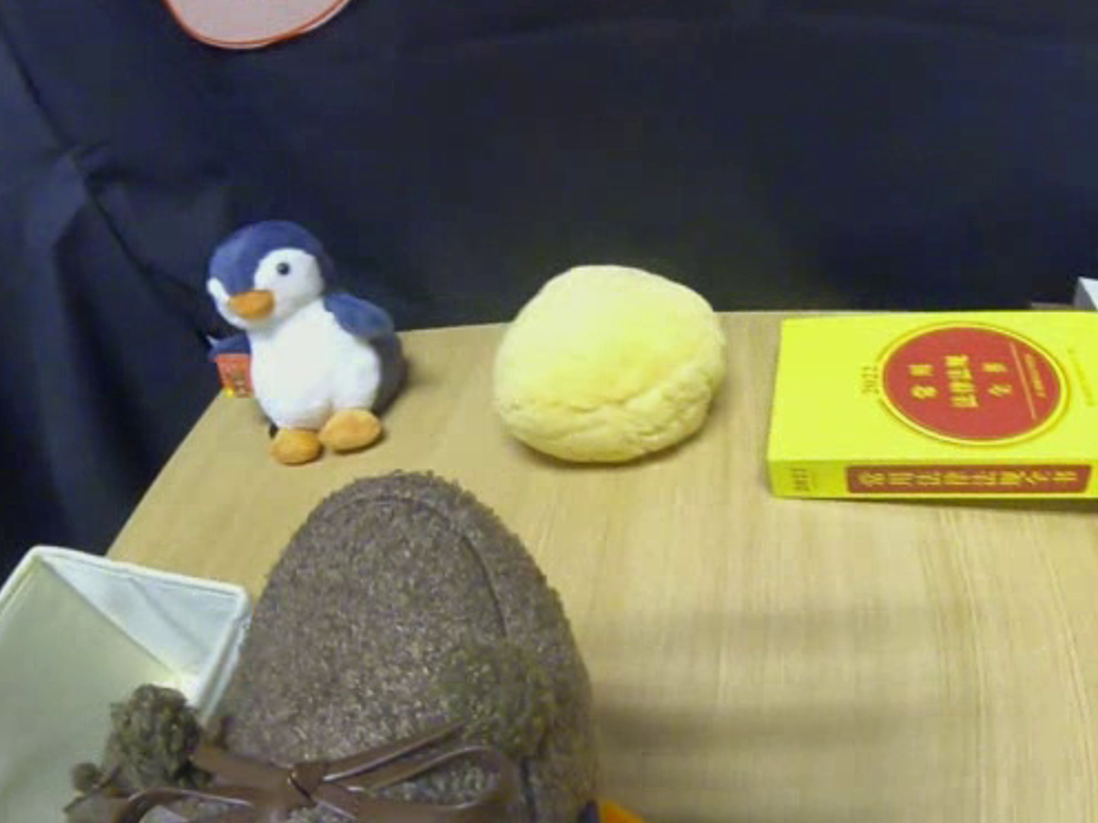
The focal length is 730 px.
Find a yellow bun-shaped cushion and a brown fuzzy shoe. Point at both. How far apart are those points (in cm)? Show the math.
Yellow bun-shaped cushion: at (609, 361), depth ≈ 46.8 cm
Brown fuzzy shoe: at (404, 709), depth ≈ 13.2 cm
Gap in the image plane ≈ 17.1 cm
Depth gap = 46.8 − 13.2 = 33.6 cm
Distance = √(gap in the image plane² + depth gap²) = √(17.1² + 33.6²) = 37.7 cm
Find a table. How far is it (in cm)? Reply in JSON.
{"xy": [1068, 753], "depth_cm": 31.4}
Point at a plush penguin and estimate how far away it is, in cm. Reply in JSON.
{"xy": [306, 346], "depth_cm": 56.7}
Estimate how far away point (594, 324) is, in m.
0.475
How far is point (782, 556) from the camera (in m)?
0.452
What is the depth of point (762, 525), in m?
0.472
